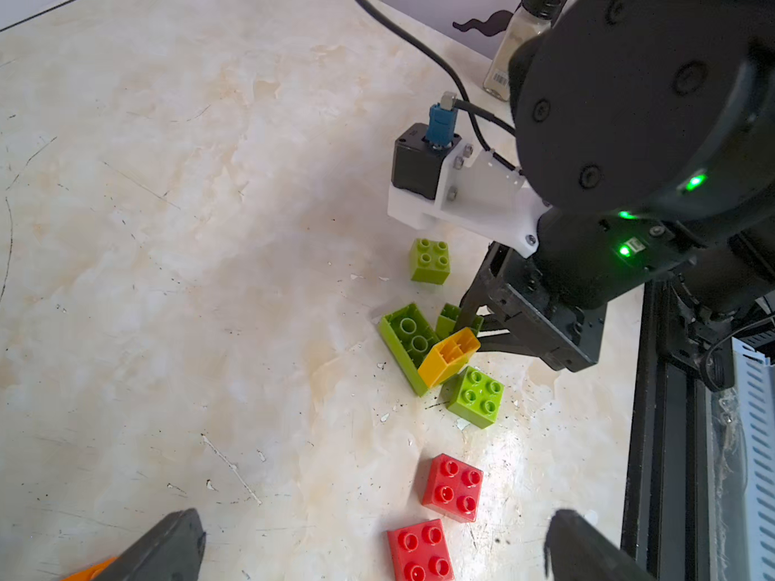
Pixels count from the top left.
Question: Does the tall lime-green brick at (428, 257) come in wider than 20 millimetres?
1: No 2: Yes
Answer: 2: Yes

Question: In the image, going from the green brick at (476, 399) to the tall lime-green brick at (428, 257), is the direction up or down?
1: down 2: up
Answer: 2: up

